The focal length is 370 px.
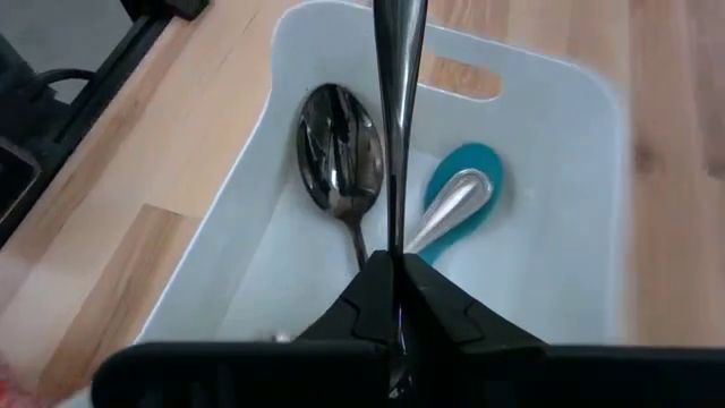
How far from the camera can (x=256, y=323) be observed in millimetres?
176

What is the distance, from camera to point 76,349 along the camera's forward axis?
17.0 centimetres

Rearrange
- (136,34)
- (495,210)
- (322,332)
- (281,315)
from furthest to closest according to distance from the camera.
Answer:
(136,34) > (495,210) > (281,315) > (322,332)

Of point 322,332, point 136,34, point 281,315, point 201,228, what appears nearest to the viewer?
point 322,332

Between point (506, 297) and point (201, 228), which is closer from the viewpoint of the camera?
point (201, 228)

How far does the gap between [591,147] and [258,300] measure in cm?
16.2

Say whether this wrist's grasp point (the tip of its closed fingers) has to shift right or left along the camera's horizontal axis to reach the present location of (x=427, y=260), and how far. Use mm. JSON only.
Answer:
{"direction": "right", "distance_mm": 23}

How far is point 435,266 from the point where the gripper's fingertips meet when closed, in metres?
0.09

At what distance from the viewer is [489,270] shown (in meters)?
0.19

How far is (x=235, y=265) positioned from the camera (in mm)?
172

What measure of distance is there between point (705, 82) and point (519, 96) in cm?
19.8

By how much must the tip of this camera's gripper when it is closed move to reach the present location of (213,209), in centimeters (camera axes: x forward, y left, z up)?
(2.8, 6.7, 1.7)

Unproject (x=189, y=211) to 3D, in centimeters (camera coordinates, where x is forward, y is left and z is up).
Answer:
(20.1, 9.5, -0.4)

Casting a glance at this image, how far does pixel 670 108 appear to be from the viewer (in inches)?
9.66

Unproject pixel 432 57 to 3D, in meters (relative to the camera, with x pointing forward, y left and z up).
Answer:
(0.255, -0.048, 0.103)

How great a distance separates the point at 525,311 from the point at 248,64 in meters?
0.23

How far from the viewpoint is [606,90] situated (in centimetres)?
14.0

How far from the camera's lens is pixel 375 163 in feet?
0.62

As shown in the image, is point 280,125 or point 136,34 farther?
point 136,34

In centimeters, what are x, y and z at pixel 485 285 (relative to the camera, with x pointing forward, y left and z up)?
(18.9, -6.3, -4.1)

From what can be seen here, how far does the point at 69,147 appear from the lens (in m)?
0.21

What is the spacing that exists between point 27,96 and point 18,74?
0.01 metres

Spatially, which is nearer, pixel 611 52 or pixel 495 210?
pixel 495 210

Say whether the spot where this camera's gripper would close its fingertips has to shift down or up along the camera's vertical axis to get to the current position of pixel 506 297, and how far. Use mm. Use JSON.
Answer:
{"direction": "down", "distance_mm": 29}

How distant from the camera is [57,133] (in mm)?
212

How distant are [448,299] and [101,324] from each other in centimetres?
18.0

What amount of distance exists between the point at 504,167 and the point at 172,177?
0.609 ft
